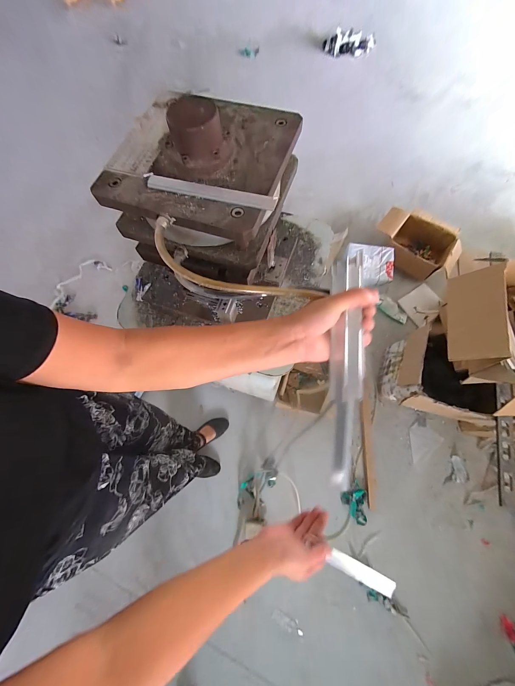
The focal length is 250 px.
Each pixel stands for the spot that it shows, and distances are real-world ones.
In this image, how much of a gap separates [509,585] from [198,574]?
1.529 meters

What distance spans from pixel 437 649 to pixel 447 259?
1.739m

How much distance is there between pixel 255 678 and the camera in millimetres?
1008

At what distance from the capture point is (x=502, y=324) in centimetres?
71.8

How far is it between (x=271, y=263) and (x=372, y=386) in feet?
3.438

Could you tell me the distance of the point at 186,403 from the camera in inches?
53.42

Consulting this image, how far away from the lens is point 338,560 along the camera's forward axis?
0.430 metres

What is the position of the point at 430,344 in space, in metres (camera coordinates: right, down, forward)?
(0.838, 0.005, 1.221)

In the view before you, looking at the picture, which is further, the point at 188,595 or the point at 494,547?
the point at 494,547

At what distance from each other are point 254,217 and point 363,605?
153.7 centimetres

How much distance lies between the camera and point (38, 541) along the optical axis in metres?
0.311

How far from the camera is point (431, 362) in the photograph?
118.2 cm

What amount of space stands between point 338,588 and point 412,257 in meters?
1.659

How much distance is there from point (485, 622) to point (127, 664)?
5.065ft

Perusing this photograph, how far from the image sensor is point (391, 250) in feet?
4.435

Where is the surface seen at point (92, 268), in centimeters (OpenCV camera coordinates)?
(-110.8, -50.1, 169.0)

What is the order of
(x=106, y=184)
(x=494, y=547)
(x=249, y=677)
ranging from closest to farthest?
(x=106, y=184), (x=249, y=677), (x=494, y=547)

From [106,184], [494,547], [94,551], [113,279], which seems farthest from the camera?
[113,279]

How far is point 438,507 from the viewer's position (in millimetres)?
1178

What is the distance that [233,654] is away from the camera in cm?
102.8

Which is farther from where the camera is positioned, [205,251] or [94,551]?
[94,551]

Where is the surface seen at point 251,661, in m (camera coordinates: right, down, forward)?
(-0.023, 1.296, 1.024)
